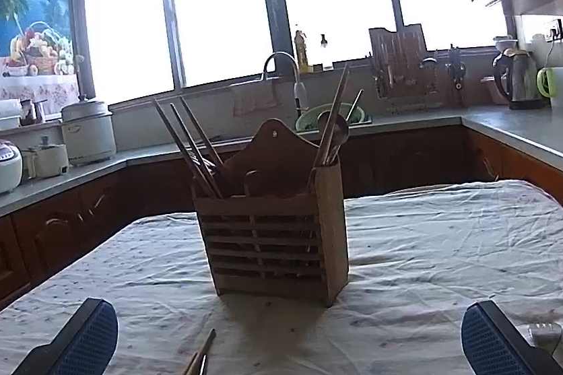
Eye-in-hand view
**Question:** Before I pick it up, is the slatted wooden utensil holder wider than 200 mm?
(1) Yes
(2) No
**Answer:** 2

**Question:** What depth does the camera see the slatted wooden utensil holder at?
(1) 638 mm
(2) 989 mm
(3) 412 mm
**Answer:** 3

